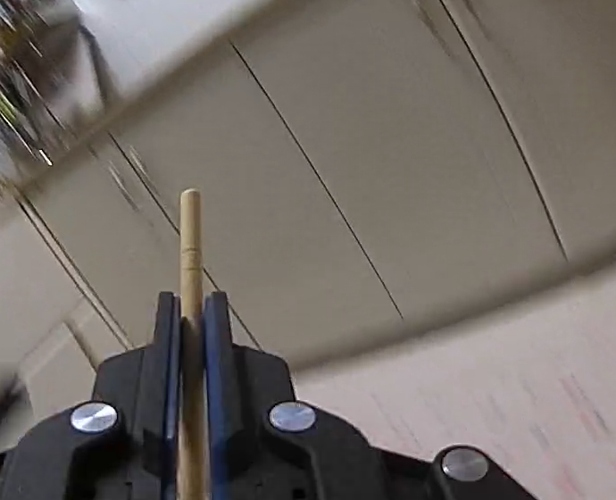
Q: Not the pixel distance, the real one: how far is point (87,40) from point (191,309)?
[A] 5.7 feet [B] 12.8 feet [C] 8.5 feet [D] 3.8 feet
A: A
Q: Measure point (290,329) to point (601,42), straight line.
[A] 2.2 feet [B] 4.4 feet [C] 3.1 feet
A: C
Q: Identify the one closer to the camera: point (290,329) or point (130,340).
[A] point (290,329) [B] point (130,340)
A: A
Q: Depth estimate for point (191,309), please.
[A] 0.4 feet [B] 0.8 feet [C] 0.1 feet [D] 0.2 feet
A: A
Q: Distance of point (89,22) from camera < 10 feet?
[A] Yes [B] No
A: A
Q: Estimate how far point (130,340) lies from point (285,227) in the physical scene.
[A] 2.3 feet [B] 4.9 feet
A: A
